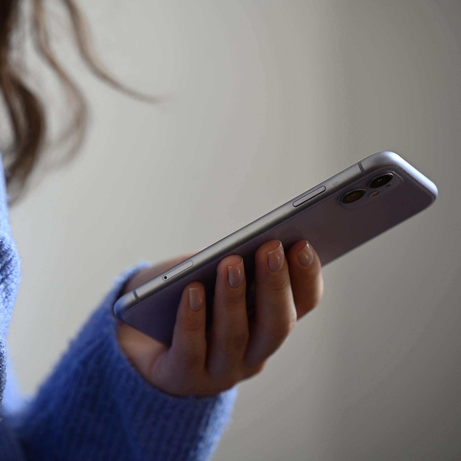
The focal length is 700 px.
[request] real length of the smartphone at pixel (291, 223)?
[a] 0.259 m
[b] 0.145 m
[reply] [b]
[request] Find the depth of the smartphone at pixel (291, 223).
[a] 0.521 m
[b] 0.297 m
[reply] [b]
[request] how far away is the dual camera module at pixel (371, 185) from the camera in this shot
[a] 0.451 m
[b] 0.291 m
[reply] [b]
